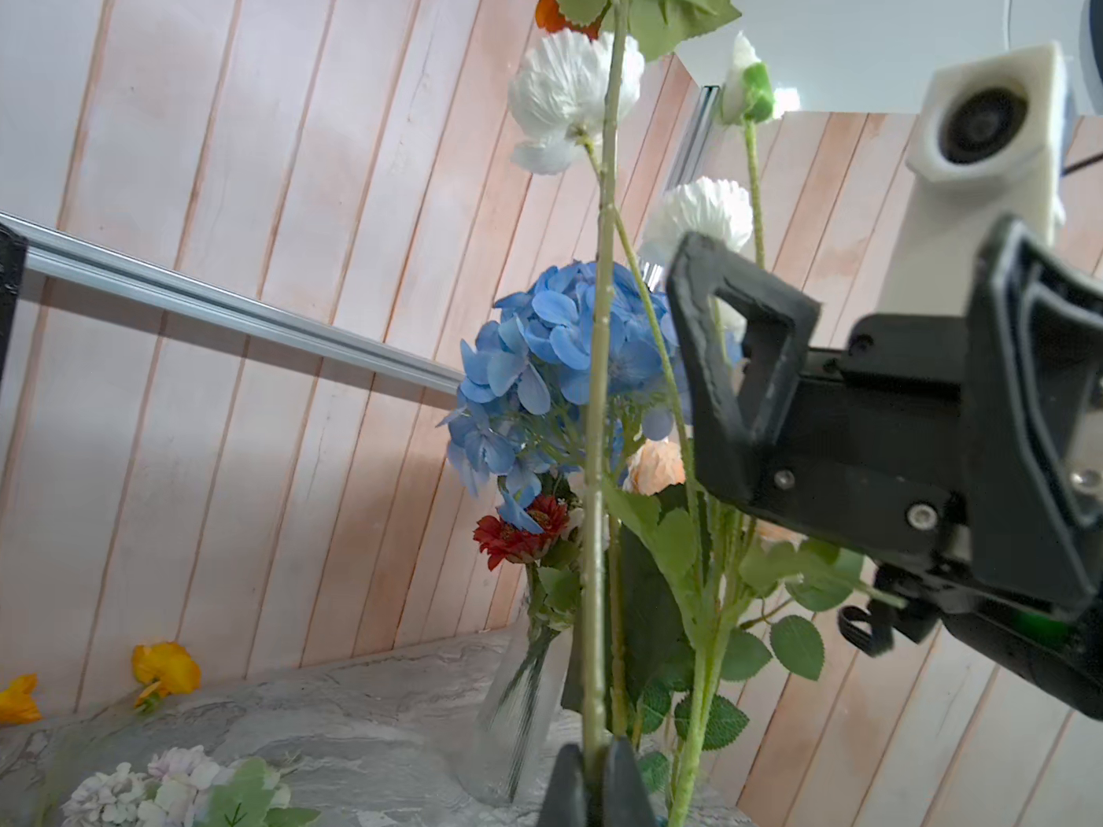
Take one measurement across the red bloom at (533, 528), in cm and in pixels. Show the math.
True size ≈ 8.7 cm
Edge pixels: (479, 550), (568, 515)
Apparent size = sqrt((568 - 479)^2 + (550 - 515)^2) = 96 px
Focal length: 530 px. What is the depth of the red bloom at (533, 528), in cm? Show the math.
Distance = focal length * true size / apparent size = 530 * 8.7 / 96 = 48.0 cm
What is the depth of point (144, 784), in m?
0.357
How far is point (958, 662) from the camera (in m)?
0.662
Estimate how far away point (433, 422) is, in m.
0.733
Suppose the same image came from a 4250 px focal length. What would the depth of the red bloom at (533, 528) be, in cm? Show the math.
Distance = focal length * true size / apparent size = 4250 * 8.7 / 96 = 385.2 cm
